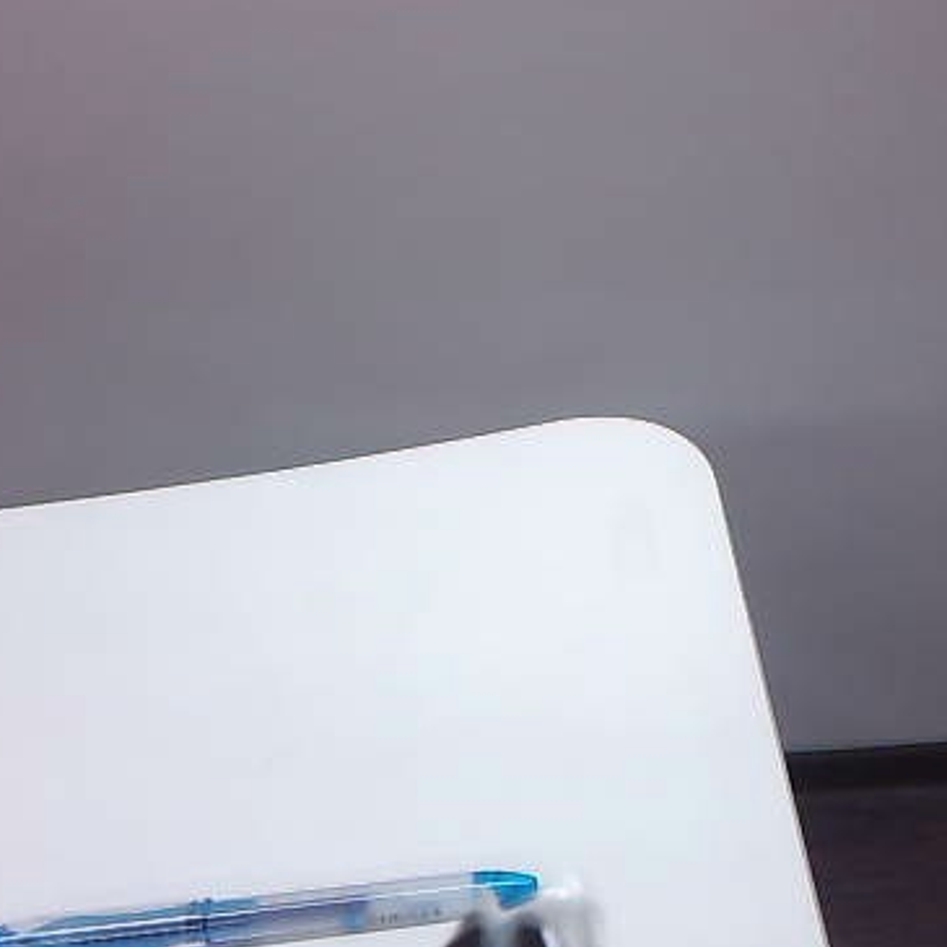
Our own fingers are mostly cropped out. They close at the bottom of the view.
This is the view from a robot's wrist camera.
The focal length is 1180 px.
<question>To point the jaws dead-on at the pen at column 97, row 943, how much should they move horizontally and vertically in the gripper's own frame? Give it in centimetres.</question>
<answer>left by 12.7cm and down by 18.6cm</answer>
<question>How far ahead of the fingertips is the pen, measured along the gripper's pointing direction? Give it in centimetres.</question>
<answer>13.9cm</answer>
